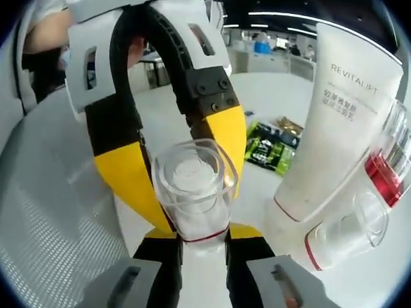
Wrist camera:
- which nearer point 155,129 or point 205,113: point 205,113
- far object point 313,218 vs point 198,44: point 313,218
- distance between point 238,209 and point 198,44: 164 millimeters
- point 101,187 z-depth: 188 millimeters
